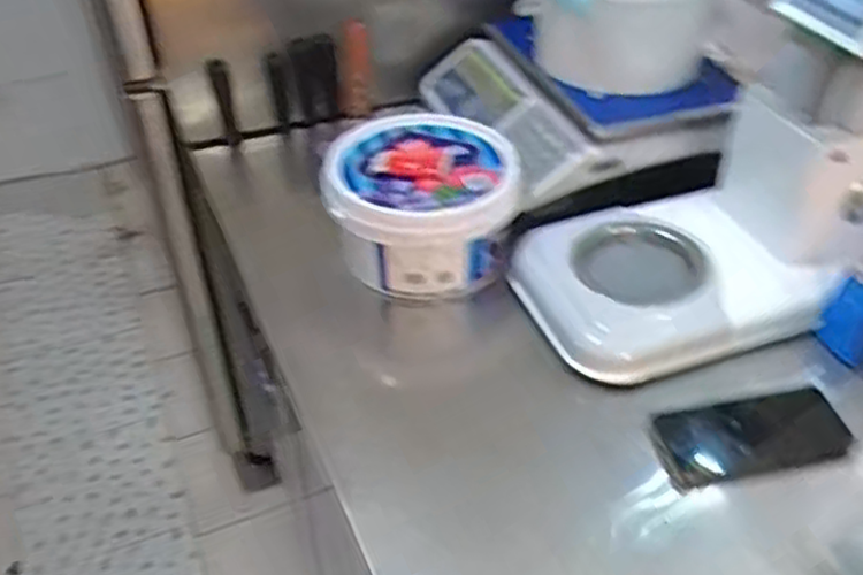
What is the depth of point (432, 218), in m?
0.888
